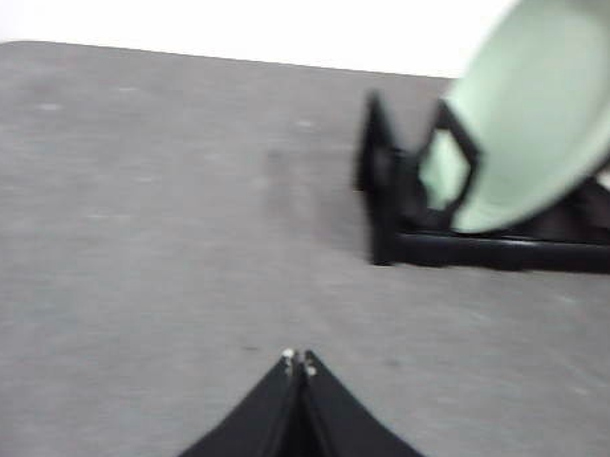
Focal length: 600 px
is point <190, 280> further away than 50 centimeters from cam No.
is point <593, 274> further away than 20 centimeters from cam Yes.
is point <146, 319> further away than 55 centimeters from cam No.
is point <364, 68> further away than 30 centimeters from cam Yes.
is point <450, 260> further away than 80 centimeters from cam No.
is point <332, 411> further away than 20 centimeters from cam No.
